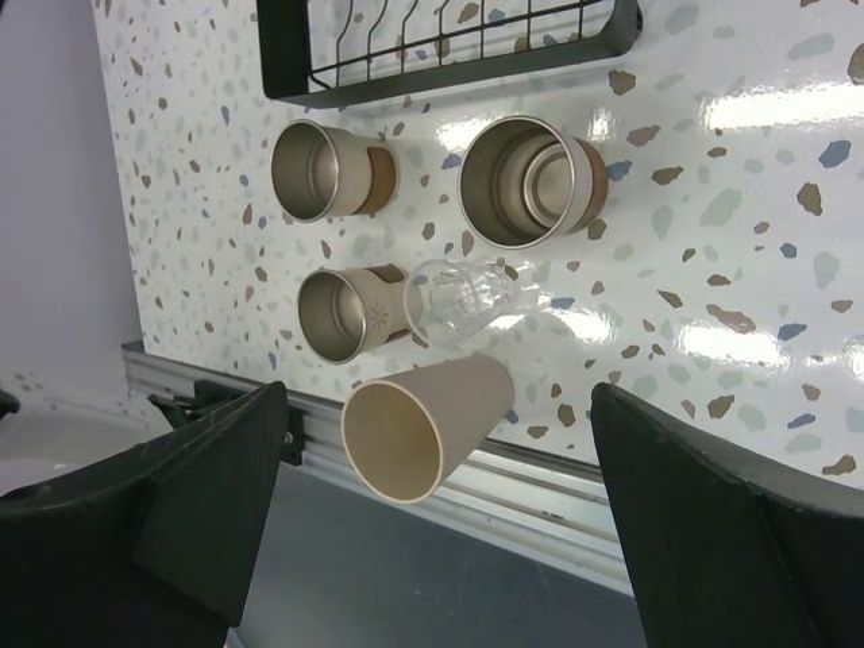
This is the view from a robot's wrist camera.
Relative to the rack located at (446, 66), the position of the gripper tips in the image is lower.
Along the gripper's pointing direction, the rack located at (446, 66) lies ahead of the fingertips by 27cm.
